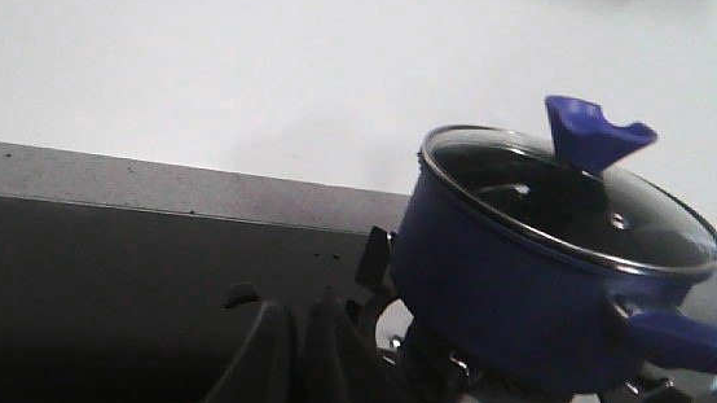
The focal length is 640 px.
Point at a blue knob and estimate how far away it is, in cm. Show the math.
Position in the image: (594, 131)
Endpoints: (580, 168), (602, 114)
Span in pixels = sqrt((602 - 580)^2 + (168 - 114)^2) = 58 px
Actual span ≈ 3.2 cm
Distance = focal length * actual span / span in pixels = 640 * 3.2 / 58 = 35.3 cm
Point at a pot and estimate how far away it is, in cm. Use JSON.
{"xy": [523, 271], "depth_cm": 31.5}
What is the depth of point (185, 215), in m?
0.527
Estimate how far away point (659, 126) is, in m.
0.694
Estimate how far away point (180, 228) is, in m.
0.509
